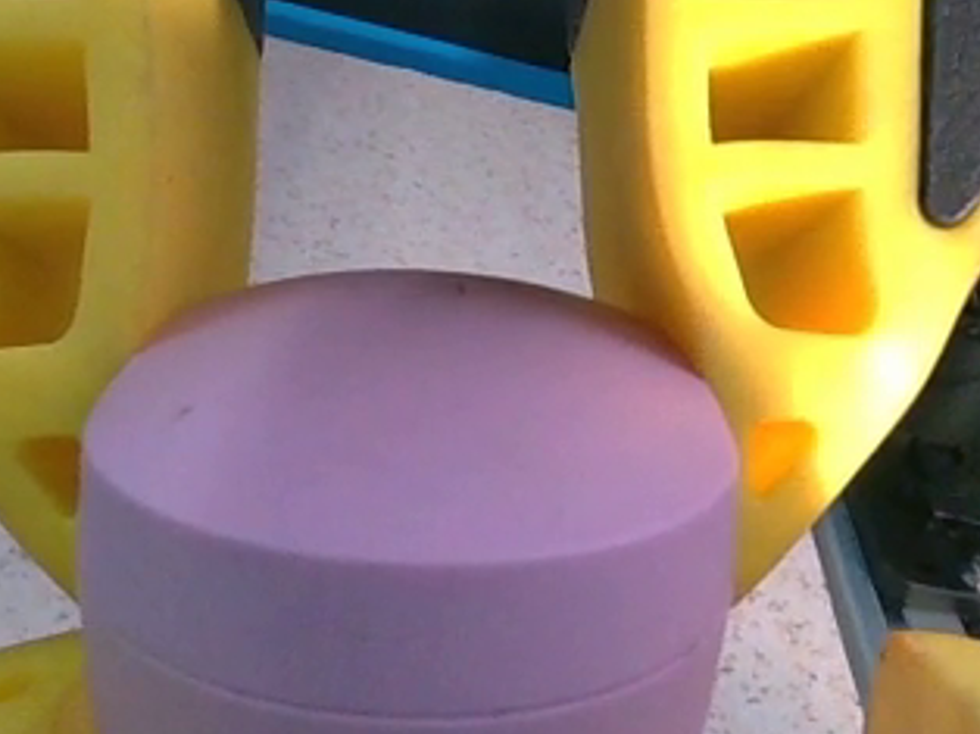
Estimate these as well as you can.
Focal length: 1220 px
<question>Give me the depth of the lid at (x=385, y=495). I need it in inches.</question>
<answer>2.6 inches</answer>
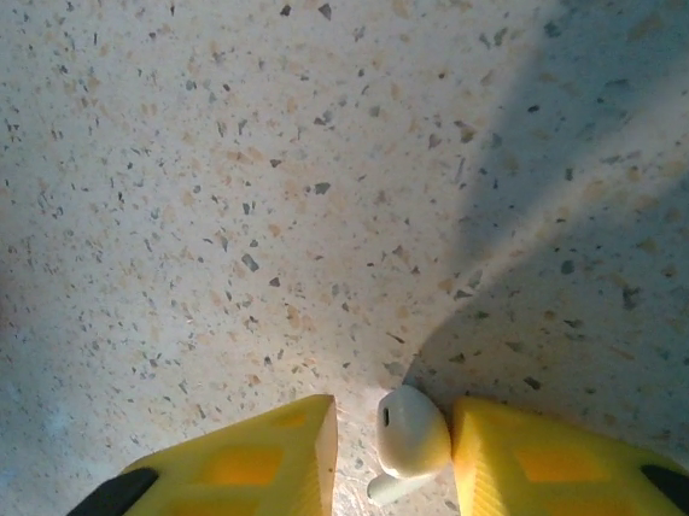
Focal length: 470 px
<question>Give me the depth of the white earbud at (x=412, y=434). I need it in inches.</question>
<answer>3.4 inches</answer>
